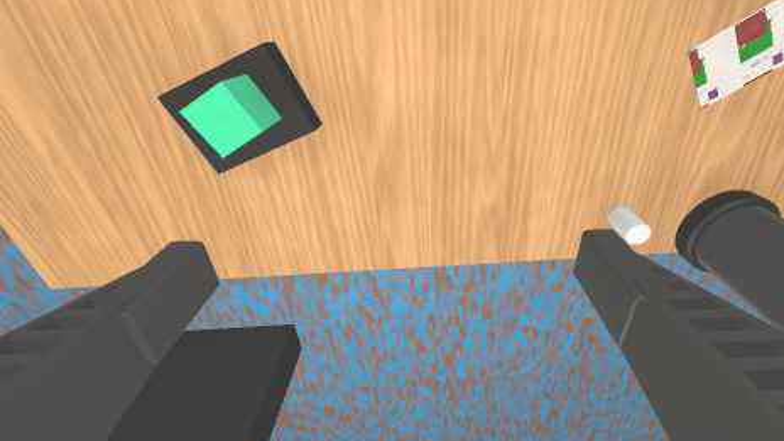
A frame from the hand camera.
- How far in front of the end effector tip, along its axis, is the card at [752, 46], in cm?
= 20.7
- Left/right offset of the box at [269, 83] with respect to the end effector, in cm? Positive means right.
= -10.3
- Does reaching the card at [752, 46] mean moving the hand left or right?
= right
